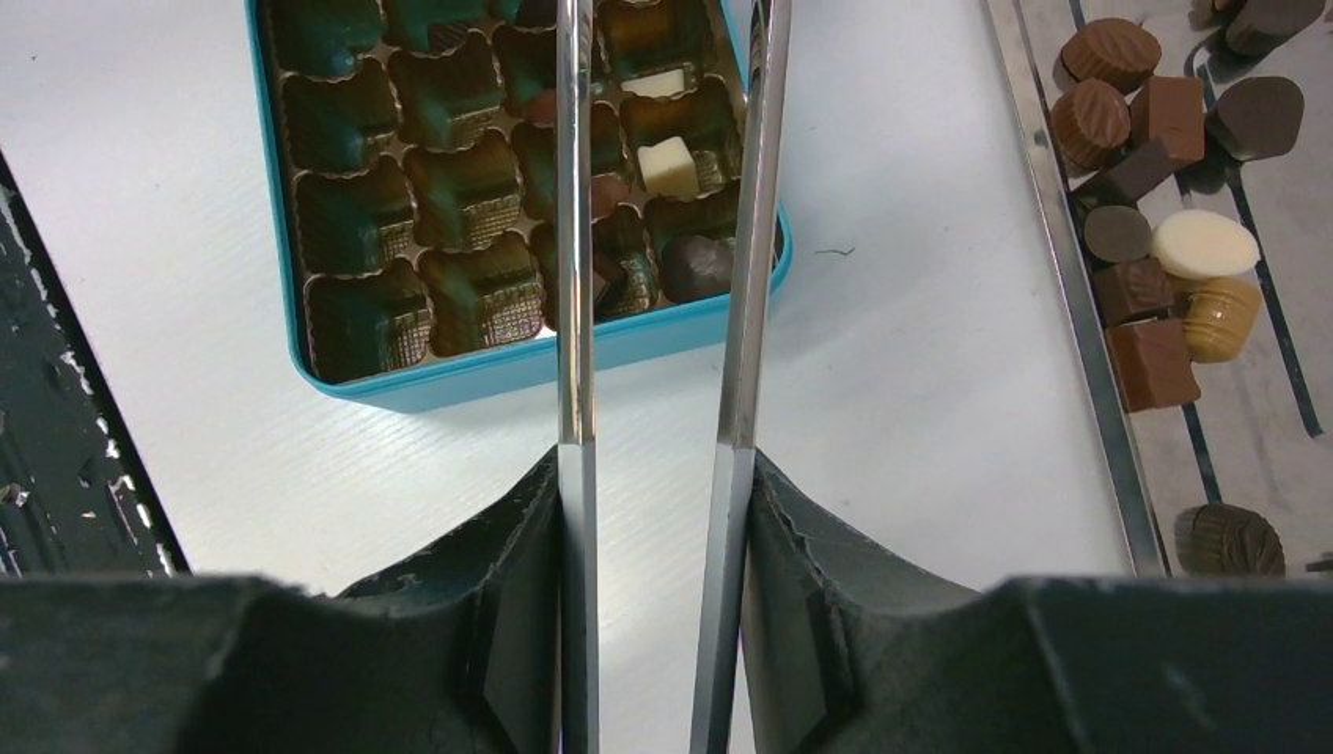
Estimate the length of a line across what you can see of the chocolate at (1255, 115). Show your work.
Physical size: about 3.4 cm
Opposite edges: (1255, 77), (1255, 159)
Size in the image = 159 - 77 = 82 px
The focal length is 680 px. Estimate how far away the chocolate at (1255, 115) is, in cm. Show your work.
Depth = focal length * physical size / size in the image = 680 * 3.4 / 82 = 28.2 cm
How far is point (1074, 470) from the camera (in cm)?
27.2
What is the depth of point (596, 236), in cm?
27.1
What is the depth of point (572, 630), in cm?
10.8
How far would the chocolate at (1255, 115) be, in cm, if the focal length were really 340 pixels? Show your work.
Depth = focal length * physical size / size in the image = 340 * 3.4 / 82 = 14.1 cm
